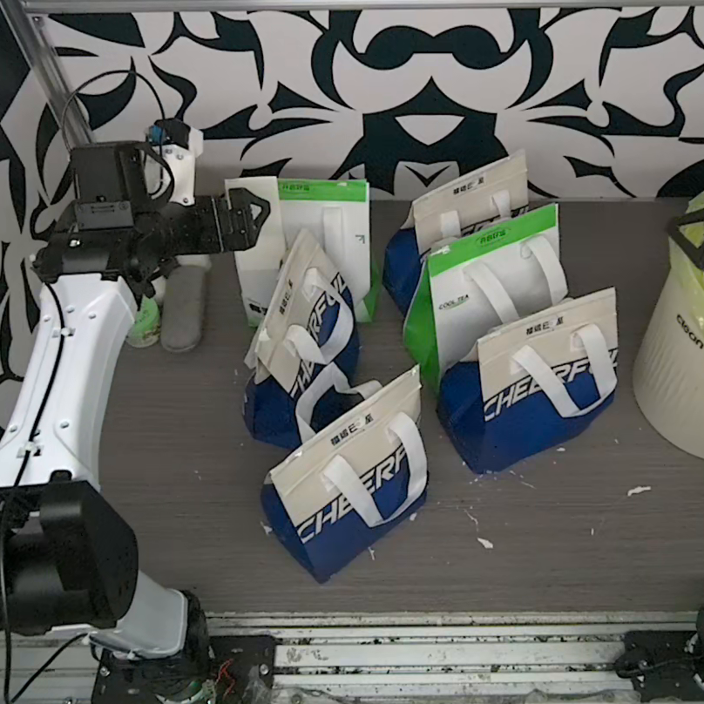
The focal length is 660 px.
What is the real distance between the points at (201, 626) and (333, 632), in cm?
18.1
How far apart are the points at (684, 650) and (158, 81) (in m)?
1.089
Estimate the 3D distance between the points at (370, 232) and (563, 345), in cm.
31.7
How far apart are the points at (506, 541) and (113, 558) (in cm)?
53.6
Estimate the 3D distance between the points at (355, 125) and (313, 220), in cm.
29.9
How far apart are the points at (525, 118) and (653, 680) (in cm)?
83.8
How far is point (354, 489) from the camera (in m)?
0.692
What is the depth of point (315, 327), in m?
0.876
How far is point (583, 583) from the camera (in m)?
0.818
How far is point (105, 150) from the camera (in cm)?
59.4
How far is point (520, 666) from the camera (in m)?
0.763
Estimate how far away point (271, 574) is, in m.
0.821
